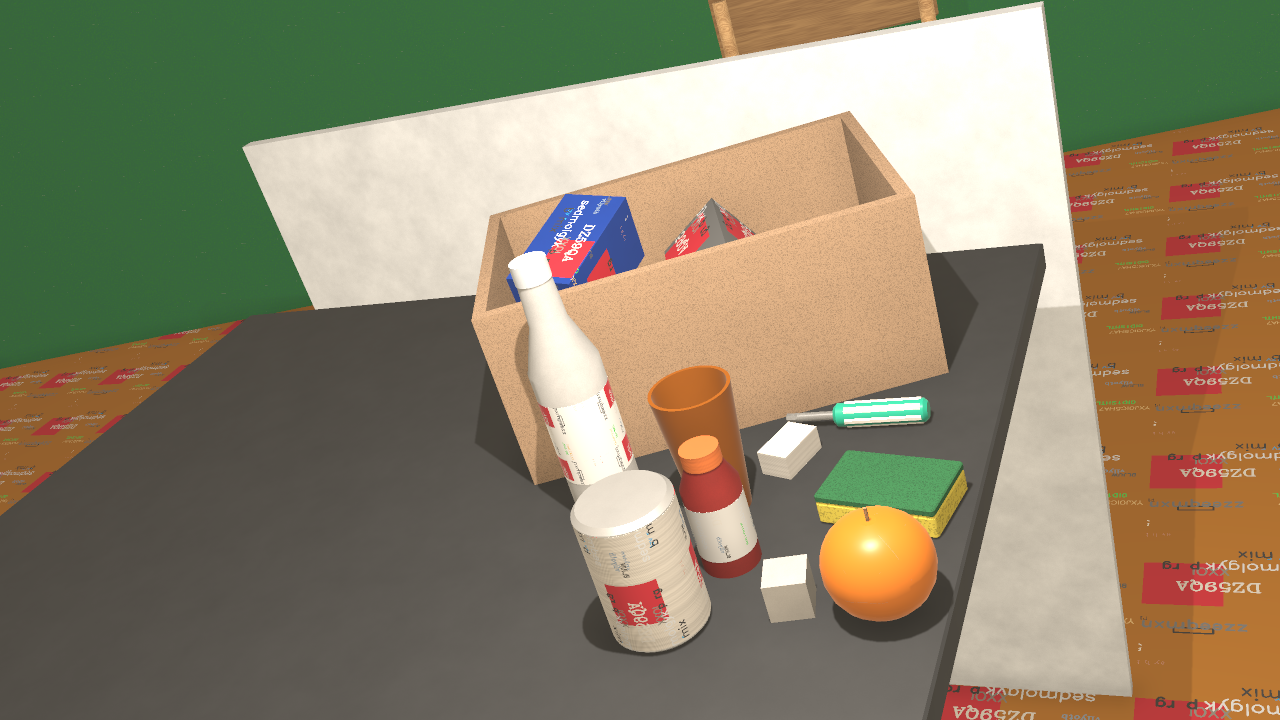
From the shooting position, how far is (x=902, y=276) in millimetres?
1023

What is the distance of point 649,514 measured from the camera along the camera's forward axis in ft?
2.647

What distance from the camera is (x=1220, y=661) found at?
167.4cm

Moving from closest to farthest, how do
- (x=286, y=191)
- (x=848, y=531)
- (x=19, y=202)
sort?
(x=848, y=531)
(x=286, y=191)
(x=19, y=202)

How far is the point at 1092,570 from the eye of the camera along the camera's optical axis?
1578mm

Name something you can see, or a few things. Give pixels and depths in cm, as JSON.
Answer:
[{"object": "sponge", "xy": [893, 487], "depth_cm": 89.9}, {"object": "screwdriver", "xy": [872, 412], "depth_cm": 101.4}]

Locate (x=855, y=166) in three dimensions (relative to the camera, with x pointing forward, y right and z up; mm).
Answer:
(1205, 213, 191)

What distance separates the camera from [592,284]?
3.338 ft

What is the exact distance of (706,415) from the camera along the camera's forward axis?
35.96 inches

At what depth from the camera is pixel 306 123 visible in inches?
144.06

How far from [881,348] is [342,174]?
927 millimetres

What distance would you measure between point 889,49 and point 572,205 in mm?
432

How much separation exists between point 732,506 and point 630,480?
8.2cm

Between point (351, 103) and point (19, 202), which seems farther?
point (19, 202)

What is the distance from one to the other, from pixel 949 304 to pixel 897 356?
14.7 cm

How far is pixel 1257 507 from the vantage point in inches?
75.47

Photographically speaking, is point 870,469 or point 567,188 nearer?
point 870,469

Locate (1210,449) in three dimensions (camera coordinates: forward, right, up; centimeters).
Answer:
(207.2, 97.0, -15.2)
